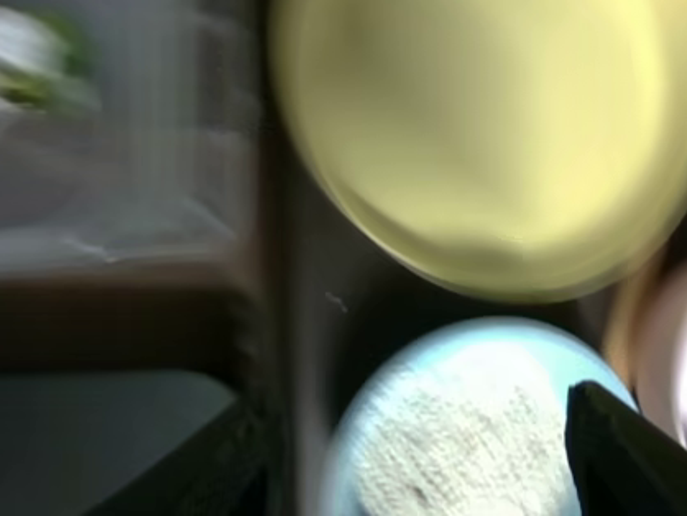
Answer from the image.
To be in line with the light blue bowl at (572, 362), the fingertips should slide 2.5 in right.
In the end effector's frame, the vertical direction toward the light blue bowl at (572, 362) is down.
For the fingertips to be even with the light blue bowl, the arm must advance 3.9 in.
